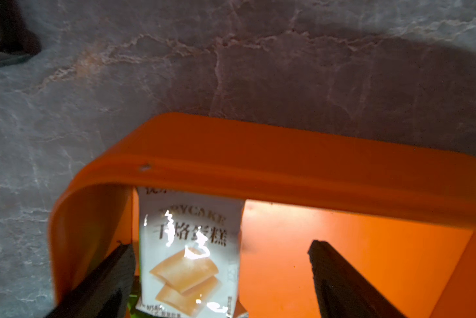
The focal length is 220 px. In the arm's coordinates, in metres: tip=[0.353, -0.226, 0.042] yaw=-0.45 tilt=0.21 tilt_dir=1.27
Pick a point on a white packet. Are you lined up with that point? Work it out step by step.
White packet: at (189, 225)
Spot straight below the gripper: (223, 253)
Gap right in the image ≈ -0.014 m
Gap up in the image ≈ 0.017 m
Image right, in the arm's axes = (cos(yaw), sin(yaw)) = (cos(-0.45), sin(-0.45)) = (0.900, -0.435)
Image up, in the arm's axes = (-sin(yaw), cos(yaw)) = (0.435, 0.900)
Move = gap right * image right + gap up * image up = -0.014 * (0.900, -0.435) + 0.017 * (0.435, 0.900) = (-0.005, 0.021) m
Goal = tip + move = (0.353, -0.226) + (-0.005, 0.021) = (0.348, -0.205) m
Distance to move = sqrt((-0.005)^2 + 0.021^2) = 0.022 m
Lined up (within 0.02 m)? 0.022 >= 0.02, so no
